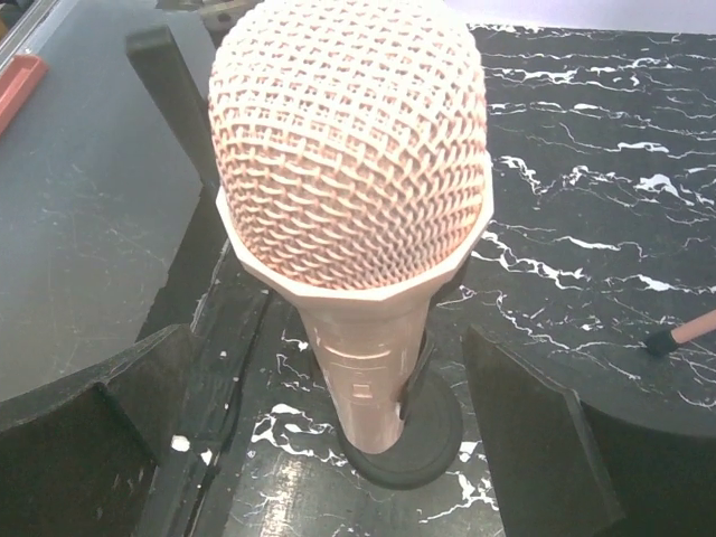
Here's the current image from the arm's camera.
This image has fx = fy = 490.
Assess if pixel column 398, row 450 is at a larger distance from the camera than pixel column 653, row 103. Return a boolean.
false
What's the spatial distance between pixel column 275, row 463 and pixel column 398, row 450? Measure in inches. Just the number.
4.3
In this photo, does pixel column 481, row 36 lie less than 50 inches from the point the shot was taken from? Return a boolean.
true
how far away is pixel column 203, row 299 from the camera in this shot
Measure in inches. Just the number.
19.8
